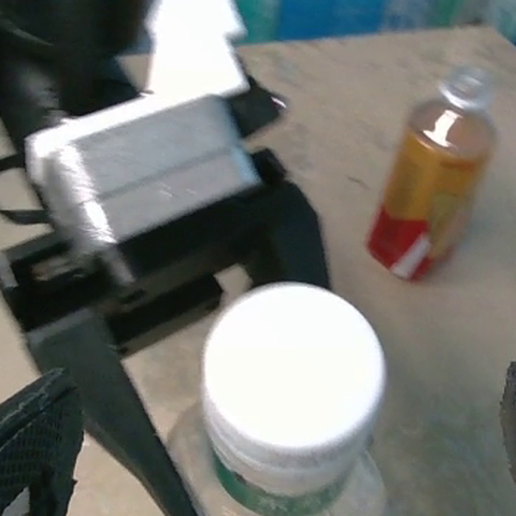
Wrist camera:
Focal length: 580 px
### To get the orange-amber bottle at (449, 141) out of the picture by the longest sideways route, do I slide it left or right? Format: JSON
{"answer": "left"}

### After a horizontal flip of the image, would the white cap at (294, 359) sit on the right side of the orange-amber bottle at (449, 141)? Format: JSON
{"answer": "yes"}

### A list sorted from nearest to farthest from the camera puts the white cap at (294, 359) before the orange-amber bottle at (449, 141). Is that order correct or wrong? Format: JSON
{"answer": "correct"}

